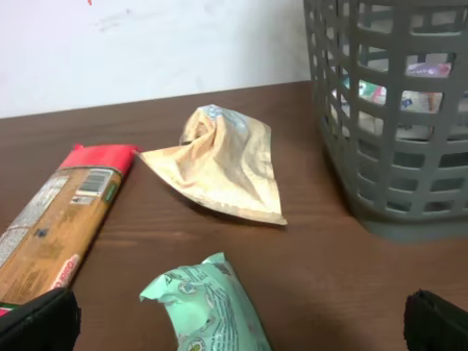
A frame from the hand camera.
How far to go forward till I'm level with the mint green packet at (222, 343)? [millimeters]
67 millimeters
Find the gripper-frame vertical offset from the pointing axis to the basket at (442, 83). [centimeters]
4.1 centimeters up
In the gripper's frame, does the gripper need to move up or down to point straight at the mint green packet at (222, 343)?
down
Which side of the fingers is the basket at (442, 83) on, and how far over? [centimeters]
11.6 centimeters right
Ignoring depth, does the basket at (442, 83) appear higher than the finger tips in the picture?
yes
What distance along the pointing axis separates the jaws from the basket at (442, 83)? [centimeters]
12.8 centimeters
